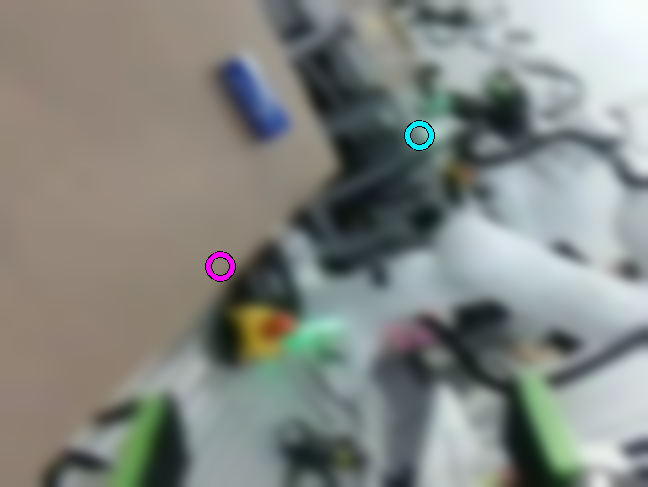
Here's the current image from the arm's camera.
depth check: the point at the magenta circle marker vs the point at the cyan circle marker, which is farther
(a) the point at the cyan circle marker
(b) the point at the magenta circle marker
(a)
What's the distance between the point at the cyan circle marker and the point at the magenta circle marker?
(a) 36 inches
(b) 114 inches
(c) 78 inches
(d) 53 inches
(c)
